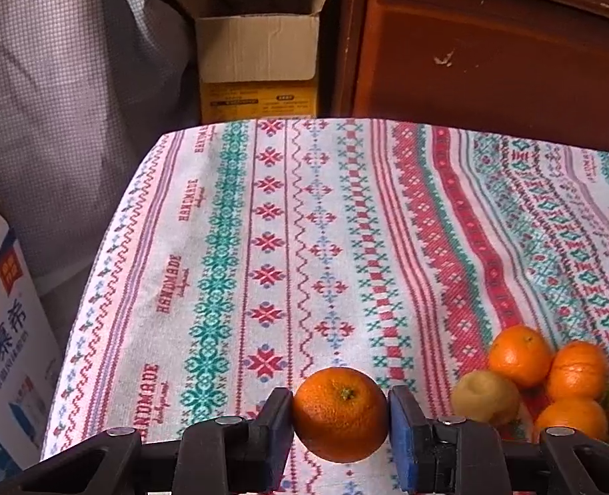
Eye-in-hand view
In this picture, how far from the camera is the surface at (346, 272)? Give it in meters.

0.262 meters

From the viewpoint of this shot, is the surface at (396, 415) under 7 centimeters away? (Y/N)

N

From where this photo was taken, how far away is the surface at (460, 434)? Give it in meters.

0.094 meters

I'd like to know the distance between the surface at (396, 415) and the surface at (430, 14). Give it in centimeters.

30.9 centimeters

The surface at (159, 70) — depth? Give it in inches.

18.2 inches

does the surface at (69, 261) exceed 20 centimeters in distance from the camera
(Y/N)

Y

